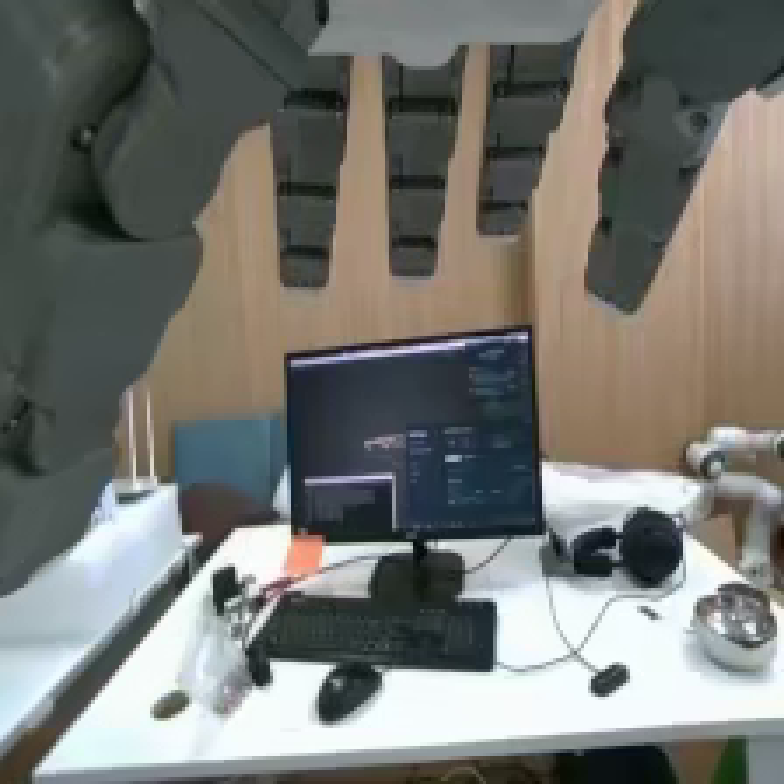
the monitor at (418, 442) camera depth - 102.7 cm
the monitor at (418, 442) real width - 52.8 cm
